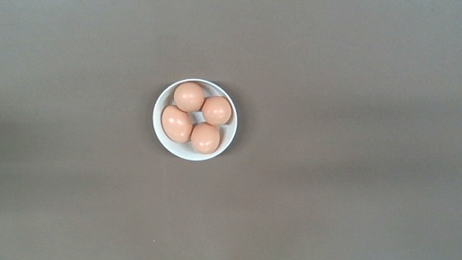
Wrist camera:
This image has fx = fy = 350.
### Would a finger opening of 0.02 m be too small for the egg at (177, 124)?
Yes

### What should the robot do to move the egg at (177, 124) to where the bowl at (183, 151) is? Give the distances along the camera's left/right, up/down and forward/back. Answer in meters. Positive means right and up and forward.
+0.007, -0.038, +0.017

